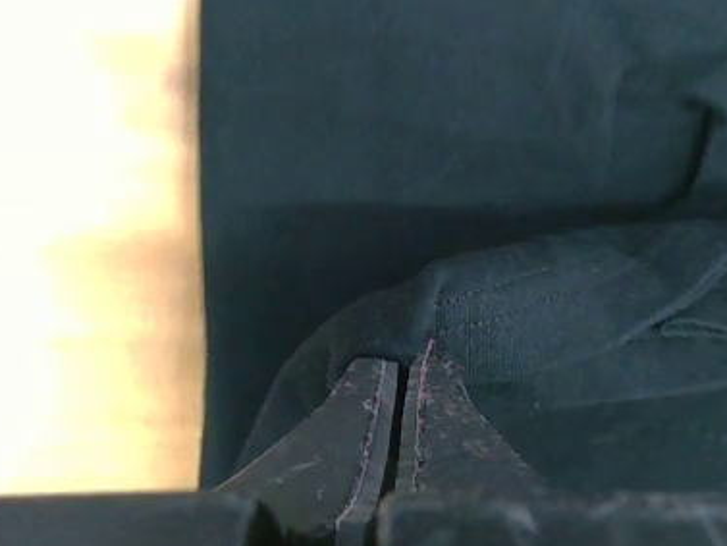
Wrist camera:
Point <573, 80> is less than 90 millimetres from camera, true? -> no
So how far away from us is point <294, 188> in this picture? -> 20.5 centimetres
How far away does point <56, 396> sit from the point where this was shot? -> 20.3 centimetres
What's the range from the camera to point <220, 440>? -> 21.7 centimetres
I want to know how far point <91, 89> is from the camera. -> 18.7 centimetres
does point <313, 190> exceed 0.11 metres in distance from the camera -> yes
